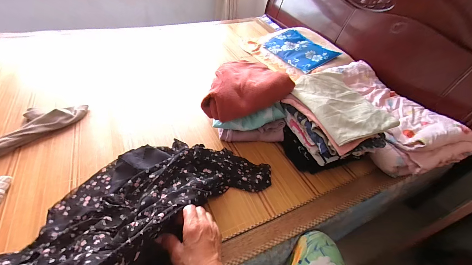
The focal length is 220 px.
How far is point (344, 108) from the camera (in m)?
0.607
